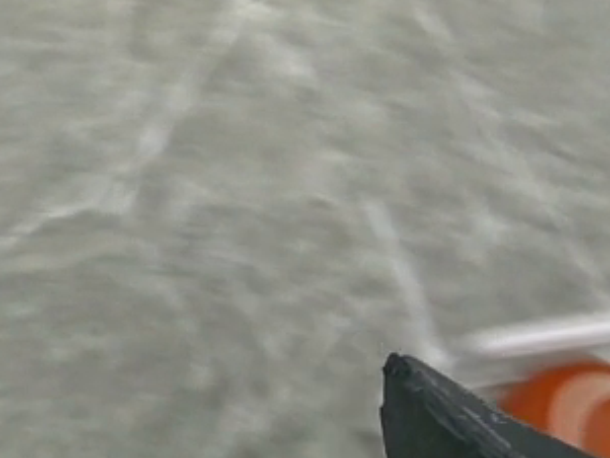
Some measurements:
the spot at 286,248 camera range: 43.5 cm
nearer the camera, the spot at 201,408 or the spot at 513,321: The spot at 201,408
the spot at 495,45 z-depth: 54.1 cm
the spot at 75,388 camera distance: 37.1 cm
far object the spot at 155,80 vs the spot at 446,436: The spot at 155,80
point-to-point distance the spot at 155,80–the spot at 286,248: 13.0 cm
